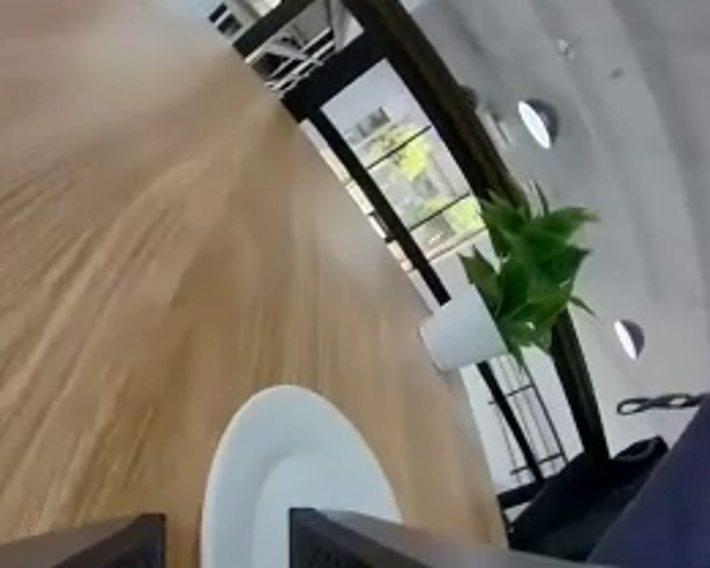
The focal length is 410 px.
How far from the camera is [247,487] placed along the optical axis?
0.128 m

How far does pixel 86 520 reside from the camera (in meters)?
0.074

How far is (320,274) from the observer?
1.089 ft

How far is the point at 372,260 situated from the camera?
0.556 meters

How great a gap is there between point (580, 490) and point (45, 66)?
1.386 meters

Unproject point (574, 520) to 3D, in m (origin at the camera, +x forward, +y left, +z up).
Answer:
(1.056, -0.647, -0.628)

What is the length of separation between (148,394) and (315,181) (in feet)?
1.390

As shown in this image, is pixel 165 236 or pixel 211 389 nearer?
pixel 211 389

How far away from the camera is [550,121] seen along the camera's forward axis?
4125 mm

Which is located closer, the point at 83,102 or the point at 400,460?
the point at 83,102

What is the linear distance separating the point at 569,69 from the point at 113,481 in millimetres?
5751

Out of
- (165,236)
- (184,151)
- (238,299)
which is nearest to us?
(165,236)

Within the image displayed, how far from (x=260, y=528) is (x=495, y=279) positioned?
0.483 m

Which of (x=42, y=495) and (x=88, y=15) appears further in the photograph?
(x=88, y=15)

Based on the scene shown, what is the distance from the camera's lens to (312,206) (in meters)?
0.424

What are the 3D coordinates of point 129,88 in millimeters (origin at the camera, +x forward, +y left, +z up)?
(206, 124, 119)

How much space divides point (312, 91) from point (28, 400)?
75.8cm

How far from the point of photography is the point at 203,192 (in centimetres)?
22.0

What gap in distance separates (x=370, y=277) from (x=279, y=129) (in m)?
0.208

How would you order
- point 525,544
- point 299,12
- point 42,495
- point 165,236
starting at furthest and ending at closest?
point 525,544
point 299,12
point 165,236
point 42,495

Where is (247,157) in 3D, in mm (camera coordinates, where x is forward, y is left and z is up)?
(322, 83, 104)

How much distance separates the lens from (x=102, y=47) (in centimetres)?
20.2

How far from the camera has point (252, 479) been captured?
0.133 meters
